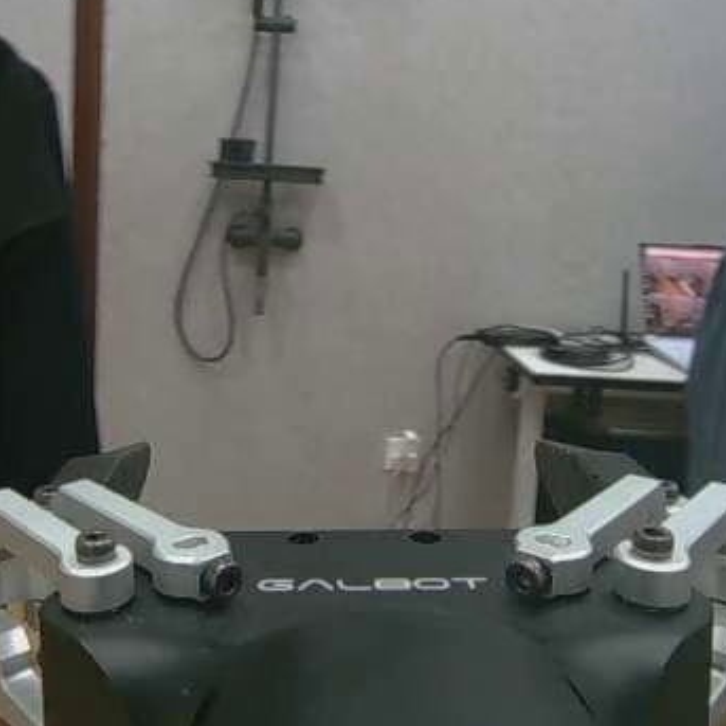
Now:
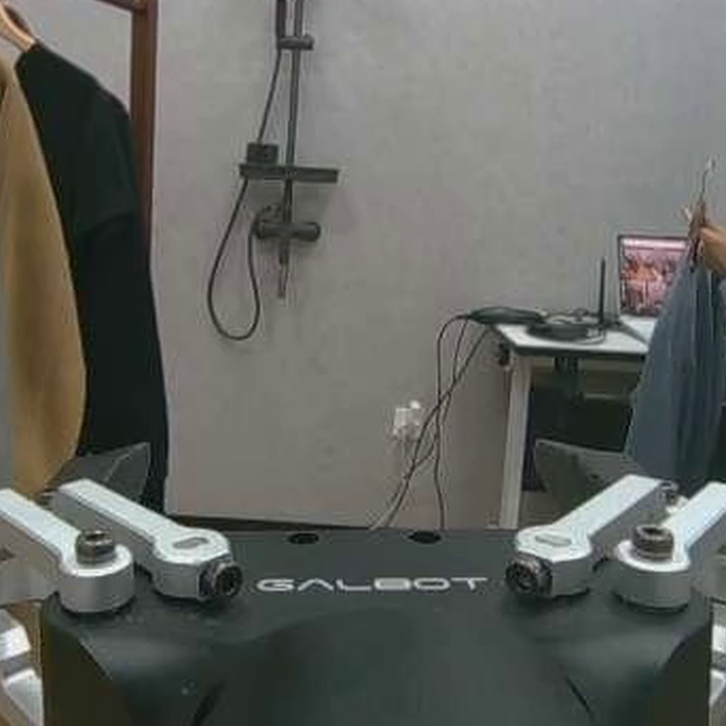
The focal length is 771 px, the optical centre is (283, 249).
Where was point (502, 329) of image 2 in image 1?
[512, 351]
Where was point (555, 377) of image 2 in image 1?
[574, 408]
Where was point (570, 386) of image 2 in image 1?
[592, 418]
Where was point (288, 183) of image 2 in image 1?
[267, 183]
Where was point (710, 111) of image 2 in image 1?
out of view
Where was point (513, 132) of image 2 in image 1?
[520, 127]
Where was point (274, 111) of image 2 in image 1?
[250, 102]
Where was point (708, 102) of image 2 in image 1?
out of view
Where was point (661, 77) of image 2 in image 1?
[685, 65]
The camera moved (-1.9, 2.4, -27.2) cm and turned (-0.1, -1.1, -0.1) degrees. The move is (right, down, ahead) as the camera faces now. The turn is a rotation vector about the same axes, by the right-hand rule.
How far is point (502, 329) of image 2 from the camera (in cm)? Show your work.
In image 1: (512, 351)
Lens distortion: small
Corrected for the turn = (512, 351) rotated by (0.1, 1.1, 0.1) degrees = (528, 351)
Shift in x = 528 - 502 = 26 px
Pixels from centre = 528 - 283 = 245 px
Depth = (focal length * move right - pixels from centre * move ahead) / shift = (771 * (-1.9) - 245 * (-27.2)) / 26 = (-1464.9 - (-6664)) / 26 = 5199.1 / 26 = 200.0 cm
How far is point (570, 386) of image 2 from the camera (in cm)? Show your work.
In image 1: (592, 418)
Lens distortion: small
Corrected for the turn = (592, 418) rotated by (0.1, 1.1, 0.1) degrees = (609, 418)
Shift in x = 609 - 570 = 39 px
Pixels from centre = 609 - 283 = 326 px
Depth = (focal length * move right - pixels from centre * move ahead) / shift = (771 * (-1.9) - 326 * (-27.2)) / 39 = (-1464.9 - (-8867.2)) / 39 = 7402.3 / 39 = 189.8 cm
